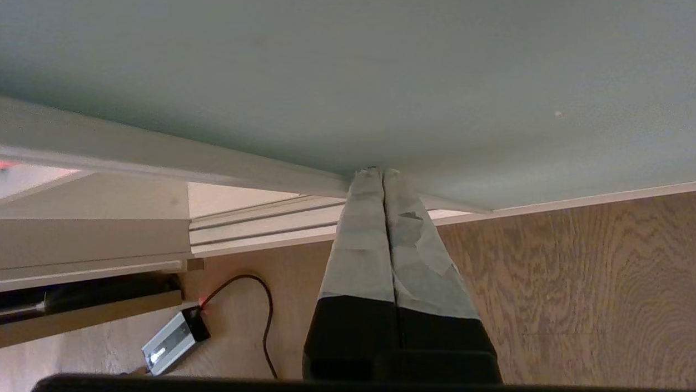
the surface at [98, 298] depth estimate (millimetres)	928
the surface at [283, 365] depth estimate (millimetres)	923
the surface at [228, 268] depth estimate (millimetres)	1025
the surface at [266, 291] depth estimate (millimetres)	963
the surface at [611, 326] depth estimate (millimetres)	640
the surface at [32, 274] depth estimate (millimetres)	675
